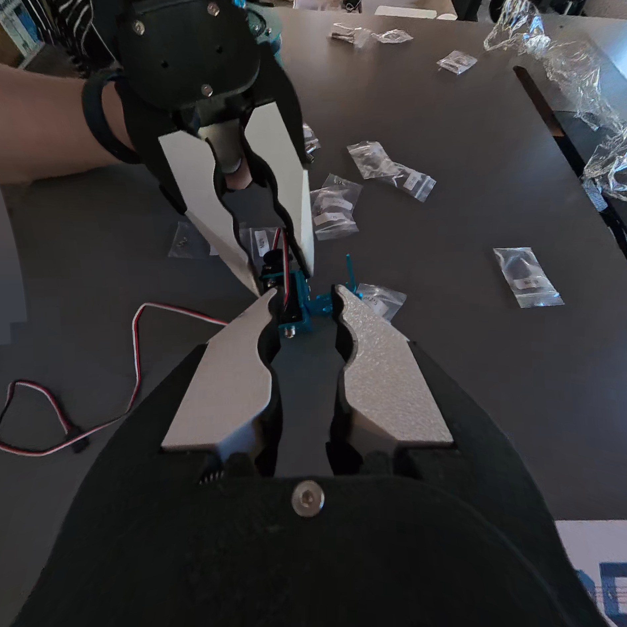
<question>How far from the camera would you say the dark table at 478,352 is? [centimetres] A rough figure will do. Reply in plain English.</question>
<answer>Measured from the camera, the dark table at 478,352 is 21 cm away.</answer>
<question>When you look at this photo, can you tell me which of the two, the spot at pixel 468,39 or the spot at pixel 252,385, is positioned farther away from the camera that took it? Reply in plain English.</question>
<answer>Of the spot at pixel 468,39 and the spot at pixel 252,385, the one farther from the camera is the spot at pixel 468,39.</answer>
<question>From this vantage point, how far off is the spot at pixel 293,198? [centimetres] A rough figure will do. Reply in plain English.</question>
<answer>The camera sees the spot at pixel 293,198 at a depth of 16 cm.</answer>
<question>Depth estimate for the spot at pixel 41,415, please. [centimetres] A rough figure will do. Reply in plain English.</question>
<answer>From the look of it, the spot at pixel 41,415 is 18 cm from the camera.</answer>
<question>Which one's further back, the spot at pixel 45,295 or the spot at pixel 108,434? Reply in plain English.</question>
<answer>Of the spot at pixel 45,295 and the spot at pixel 108,434, the one sitting further away is the spot at pixel 45,295.</answer>
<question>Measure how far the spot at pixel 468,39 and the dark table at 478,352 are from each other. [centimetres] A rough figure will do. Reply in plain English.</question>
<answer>The direct distance between the spot at pixel 468,39 and the dark table at 478,352 works out to 56 cm.</answer>
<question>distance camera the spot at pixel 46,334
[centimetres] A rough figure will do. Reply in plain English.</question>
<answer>The camera is separated from the spot at pixel 46,334 by 20 cm.</answer>
